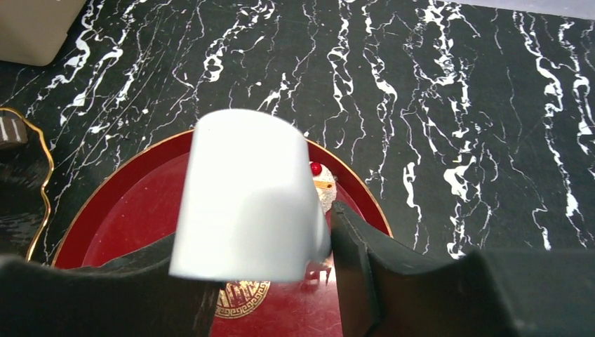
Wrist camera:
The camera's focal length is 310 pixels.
**Question:** In the direction the gripper is pointing, how far off is the red tray at <127, 217>? Report lengths in inches. Tell me briefly.
**Answer:** Roughly 3.0in ahead of the tips.

**Question:** What is the fingertip distance to the white cup at <252, 234>? Report lengths in inches. Tell me briefly.
**Answer:** Looks like 2.9in.

**Question:** In this wrist-cam shot, is the red tray at <127, 217> right of the fingers?
**Answer:** no

